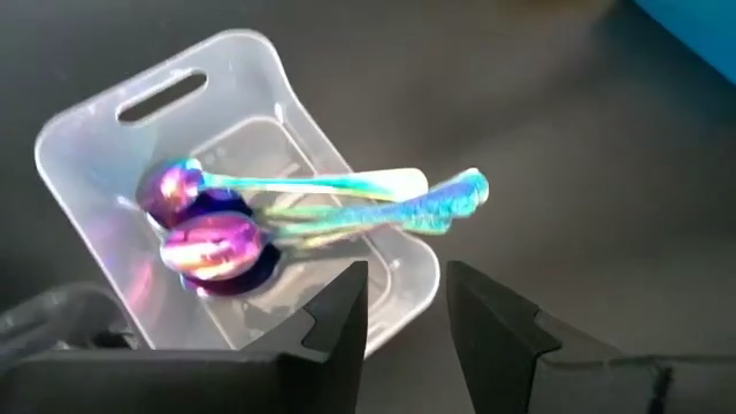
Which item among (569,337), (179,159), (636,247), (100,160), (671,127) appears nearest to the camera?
(569,337)

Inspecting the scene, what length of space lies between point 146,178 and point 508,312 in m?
0.265

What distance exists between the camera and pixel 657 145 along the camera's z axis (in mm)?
329

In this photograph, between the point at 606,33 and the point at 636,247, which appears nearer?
the point at 636,247

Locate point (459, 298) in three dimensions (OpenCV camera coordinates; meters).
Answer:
(0.022, 0.022, 0.092)

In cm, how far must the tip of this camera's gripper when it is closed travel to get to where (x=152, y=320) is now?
15.3

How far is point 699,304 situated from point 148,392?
1.275 ft

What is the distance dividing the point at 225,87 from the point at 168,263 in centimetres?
12.3

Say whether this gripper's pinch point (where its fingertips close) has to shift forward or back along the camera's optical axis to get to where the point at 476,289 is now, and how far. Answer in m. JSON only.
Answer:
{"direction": "back", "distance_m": 0.024}

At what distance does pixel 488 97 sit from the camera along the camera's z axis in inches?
12.70

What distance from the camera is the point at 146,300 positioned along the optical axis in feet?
0.664

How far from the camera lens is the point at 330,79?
312mm

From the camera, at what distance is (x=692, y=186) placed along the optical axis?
322 millimetres

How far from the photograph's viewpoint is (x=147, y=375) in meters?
0.035

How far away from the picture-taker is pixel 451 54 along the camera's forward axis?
0.330 m

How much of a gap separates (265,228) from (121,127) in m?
0.104

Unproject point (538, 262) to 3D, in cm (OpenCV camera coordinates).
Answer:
(13.1, 4.1, 28.9)

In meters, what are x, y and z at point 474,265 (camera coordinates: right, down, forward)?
(0.079, 0.041, 0.284)

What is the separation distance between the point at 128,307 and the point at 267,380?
0.591 ft

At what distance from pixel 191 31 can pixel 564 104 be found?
1.075 ft

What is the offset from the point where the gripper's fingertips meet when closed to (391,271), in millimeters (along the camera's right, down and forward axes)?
(5, 26, 165)

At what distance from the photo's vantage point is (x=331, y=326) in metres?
0.066

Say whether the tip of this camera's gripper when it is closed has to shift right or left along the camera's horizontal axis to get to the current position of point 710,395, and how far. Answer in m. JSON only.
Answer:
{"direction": "right", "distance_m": 0.022}

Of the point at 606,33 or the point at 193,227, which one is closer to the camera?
the point at 193,227

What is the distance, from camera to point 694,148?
0.332m

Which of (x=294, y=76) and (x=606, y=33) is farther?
(x=606, y=33)

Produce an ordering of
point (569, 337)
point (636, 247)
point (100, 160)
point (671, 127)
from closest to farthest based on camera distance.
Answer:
point (569, 337), point (100, 160), point (636, 247), point (671, 127)
